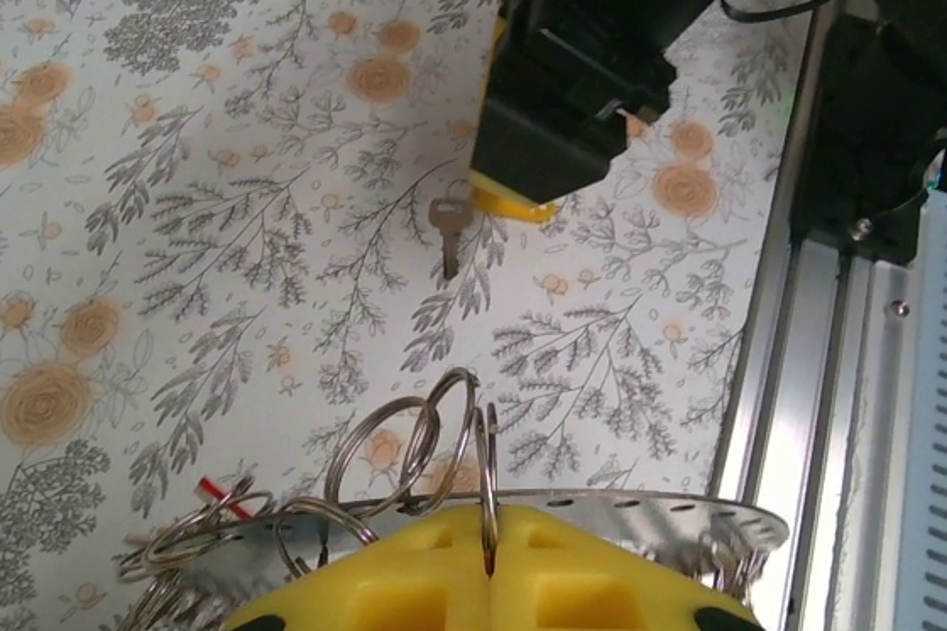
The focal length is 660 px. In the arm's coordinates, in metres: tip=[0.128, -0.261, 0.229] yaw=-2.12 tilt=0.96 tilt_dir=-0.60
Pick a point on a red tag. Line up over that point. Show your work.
Red tag: at (218, 489)
Where the gripper would land: (449, 622)
Error right in the picture ≈ -0.106 m
Error up in the picture ≈ 0.054 m
Picture right, in the arm's axes = (cos(yaw), sin(yaw)) = (cos(-2.12), sin(-2.12)) = (-0.522, -0.853)
Picture up, in the arm's axes = (-sin(yaw), cos(yaw)) = (0.853, -0.522)
Move = error right × picture right + error up × picture up = -0.106 × (-0.522, -0.853) + 0.054 × (0.853, -0.522) = (0.101, 0.062) m
Goal = tip + move = (0.128, -0.261) + (0.101, 0.062) = (0.229, -0.199) m
Distance to move = √(0.101² + 0.062²) = 0.119 m
Lined up before moving (within 0.02 m)? 0.119 ≥ 0.02, so no
